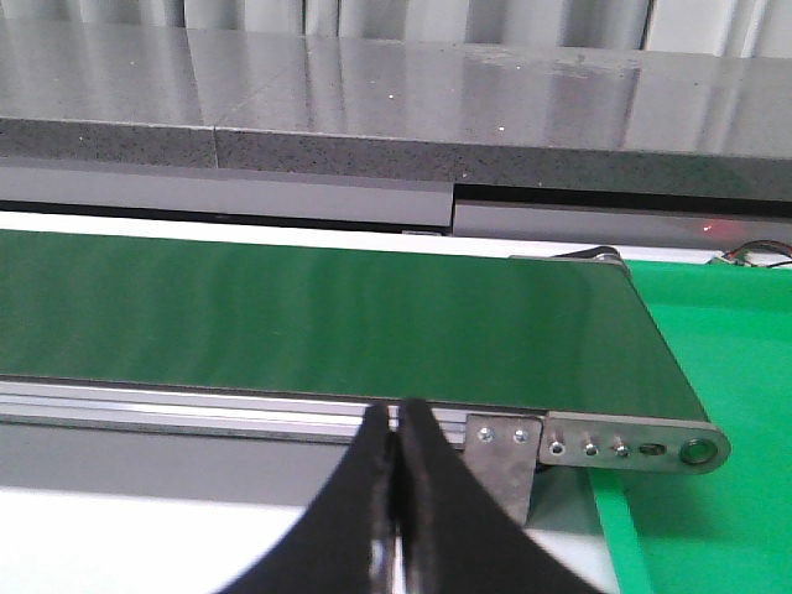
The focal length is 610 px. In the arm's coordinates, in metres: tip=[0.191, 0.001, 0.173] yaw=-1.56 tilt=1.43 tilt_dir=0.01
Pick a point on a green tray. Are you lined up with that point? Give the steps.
Green tray: pixel (730, 359)
Where the gripper would land if lowered straight down: below the image
Offset right in the image: about 0.232 m
Offset up in the image: about 0.265 m
Image right, in the arm's axes = (cos(yaw), sin(yaw)) = (cos(-1.56), sin(-1.56)) = (0.011, -1.000)
Image up, in the arm's axes = (-sin(yaw), cos(yaw)) = (1.000, 0.011)
Move = offset right * image right + offset up * image up = 0.232 * (0.011, -1.000) + 0.265 * (1.000, 0.011) = (0.268, -0.229) m
Goal = tip + move = (0.191, 0.001) + (0.268, -0.229) = (0.459, -0.228) m
Distance to move = sqrt(0.268^2 + (-0.229)^2) = 0.353 m
Lined up (within 0.02 m)? 0.353 >= 0.02, so no
